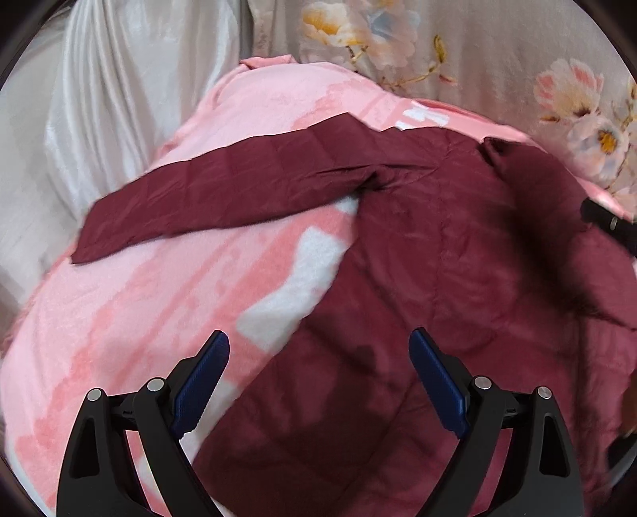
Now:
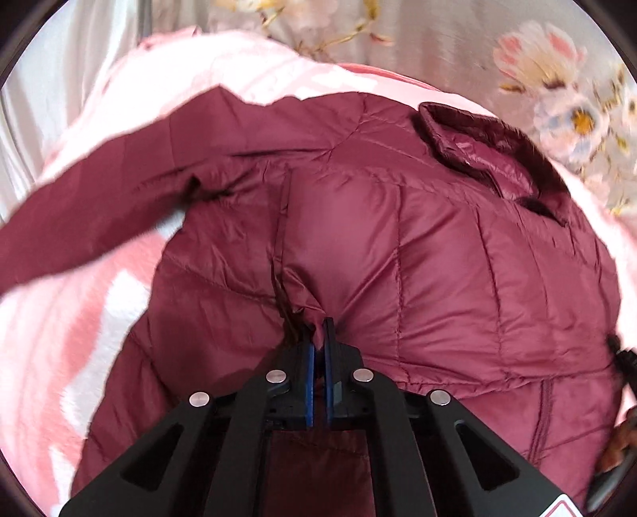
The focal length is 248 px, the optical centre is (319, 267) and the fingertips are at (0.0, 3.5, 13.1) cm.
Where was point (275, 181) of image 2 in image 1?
[411, 185]
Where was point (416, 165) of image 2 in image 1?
[488, 182]
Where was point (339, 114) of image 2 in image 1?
[432, 144]
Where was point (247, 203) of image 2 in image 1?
[399, 195]
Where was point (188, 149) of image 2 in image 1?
[343, 155]
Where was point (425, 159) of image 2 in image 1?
[493, 179]
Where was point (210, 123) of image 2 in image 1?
[355, 140]
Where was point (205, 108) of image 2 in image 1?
[344, 128]
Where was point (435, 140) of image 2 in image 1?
[497, 164]
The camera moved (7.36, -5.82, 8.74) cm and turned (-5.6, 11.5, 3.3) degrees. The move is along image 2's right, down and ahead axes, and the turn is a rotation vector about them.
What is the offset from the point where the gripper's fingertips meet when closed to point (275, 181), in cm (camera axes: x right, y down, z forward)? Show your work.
In image 1: (411, 185)
Lens distortion: too large to triangulate
Estimated depth ≈ 16.0 cm
Right of the camera ≈ -3.0 cm
Down from the camera ≈ -5.8 cm
From the fingertips = (right, down, depth) - fingertips = (-3.0, -5.8, 16.0) - (0.0, 3.5, 13.1) = (-3.0, -9.3, 2.9) cm
Between the fingers? no
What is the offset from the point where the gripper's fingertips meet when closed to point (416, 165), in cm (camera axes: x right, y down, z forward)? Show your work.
In image 1: (488, 182)
Lens distortion: too large to triangulate
Estimated depth ≈ 19.6 cm
Right of the camera ≈ 8.7 cm
Down from the camera ≈ -9.1 cm
From the fingertips = (right, down, depth) - fingertips = (8.7, -9.1, 19.6) - (0.0, 3.5, 13.1) = (8.7, -12.6, 6.5) cm
Between the fingers? no
